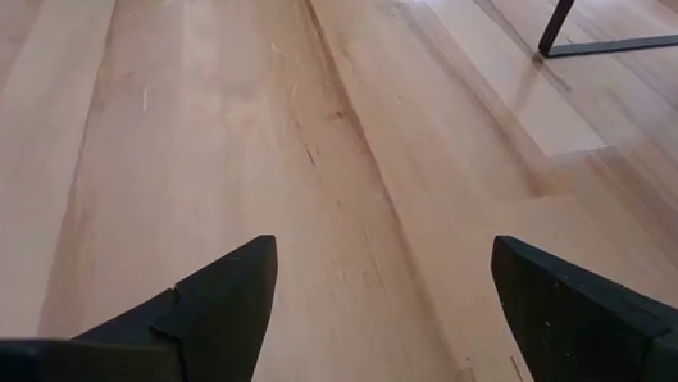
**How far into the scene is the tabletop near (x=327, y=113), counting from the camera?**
It's roughly 0.230 metres from the lens.

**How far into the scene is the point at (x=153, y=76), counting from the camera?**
It's roughly 0.242 metres from the lens.

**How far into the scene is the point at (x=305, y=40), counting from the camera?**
It's roughly 0.278 metres from the lens.

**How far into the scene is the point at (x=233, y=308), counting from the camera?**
It's roughly 0.078 metres from the lens.

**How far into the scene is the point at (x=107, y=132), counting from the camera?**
It's roughly 0.210 metres from the lens.

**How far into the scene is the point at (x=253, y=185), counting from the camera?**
It's roughly 0.194 metres from the lens.

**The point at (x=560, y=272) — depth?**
Depth: 0.081 metres.

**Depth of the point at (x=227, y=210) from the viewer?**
0.183 metres or so.

